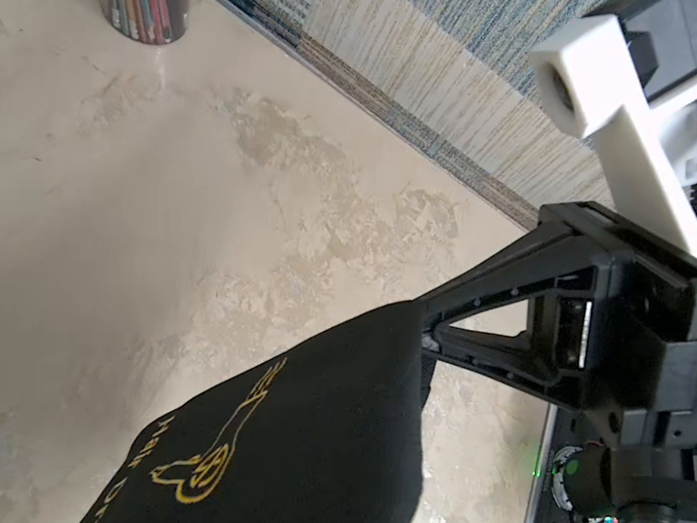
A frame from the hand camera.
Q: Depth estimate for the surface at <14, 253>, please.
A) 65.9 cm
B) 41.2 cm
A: B)
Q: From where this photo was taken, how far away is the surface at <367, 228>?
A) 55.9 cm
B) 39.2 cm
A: A)
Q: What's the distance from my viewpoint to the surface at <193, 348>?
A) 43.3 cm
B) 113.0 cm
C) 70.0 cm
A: A)
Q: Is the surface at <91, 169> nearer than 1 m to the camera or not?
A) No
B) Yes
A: B)
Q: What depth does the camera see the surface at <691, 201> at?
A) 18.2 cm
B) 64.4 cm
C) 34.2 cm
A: A)
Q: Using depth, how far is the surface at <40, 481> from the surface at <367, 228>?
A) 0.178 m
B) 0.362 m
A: B)
